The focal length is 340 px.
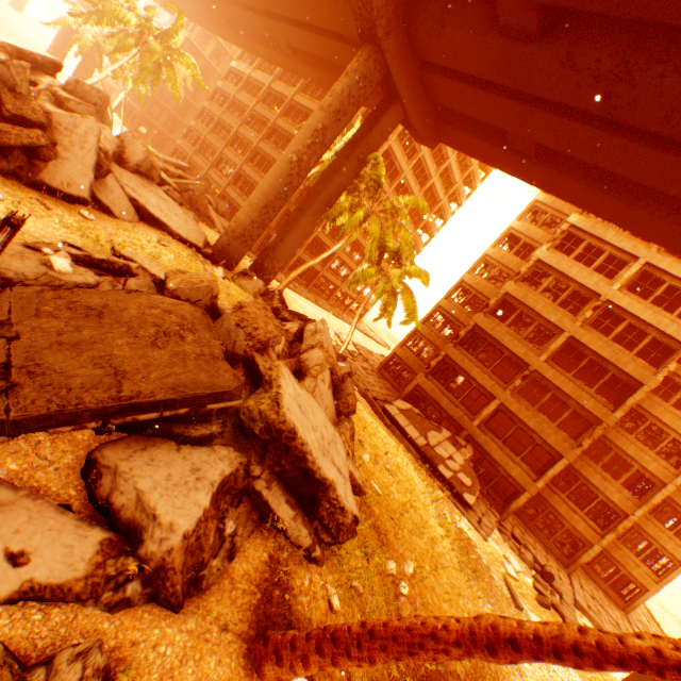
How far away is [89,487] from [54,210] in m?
10.3

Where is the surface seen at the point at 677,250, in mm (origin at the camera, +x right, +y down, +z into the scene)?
(15269, -4076, 15438)

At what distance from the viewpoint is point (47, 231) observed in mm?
9227

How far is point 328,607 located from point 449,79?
21.8 meters

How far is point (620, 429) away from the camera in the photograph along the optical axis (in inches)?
921

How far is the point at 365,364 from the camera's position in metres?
30.9

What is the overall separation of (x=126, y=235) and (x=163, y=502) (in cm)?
1181

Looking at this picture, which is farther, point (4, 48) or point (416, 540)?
point (4, 48)

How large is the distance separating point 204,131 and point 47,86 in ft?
106

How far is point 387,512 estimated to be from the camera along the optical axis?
10.3 m

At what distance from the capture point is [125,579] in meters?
3.81

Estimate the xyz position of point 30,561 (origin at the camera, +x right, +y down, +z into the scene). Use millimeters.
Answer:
(-3130, 2228, 3436)

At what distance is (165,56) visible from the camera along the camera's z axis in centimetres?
2564

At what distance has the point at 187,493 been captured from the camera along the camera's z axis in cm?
453

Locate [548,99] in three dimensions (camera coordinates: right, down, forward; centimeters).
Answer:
(843, -977, 1380)

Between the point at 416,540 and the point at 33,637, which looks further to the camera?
the point at 416,540

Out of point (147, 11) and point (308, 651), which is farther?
point (147, 11)

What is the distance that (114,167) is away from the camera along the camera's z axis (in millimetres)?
15055

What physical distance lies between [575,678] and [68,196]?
25.4 meters

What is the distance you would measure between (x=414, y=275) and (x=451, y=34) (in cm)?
1060

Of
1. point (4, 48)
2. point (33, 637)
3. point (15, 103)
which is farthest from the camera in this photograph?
point (4, 48)

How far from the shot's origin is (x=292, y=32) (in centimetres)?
2547

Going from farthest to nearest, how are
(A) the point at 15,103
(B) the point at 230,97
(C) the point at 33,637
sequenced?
(B) the point at 230,97, (A) the point at 15,103, (C) the point at 33,637
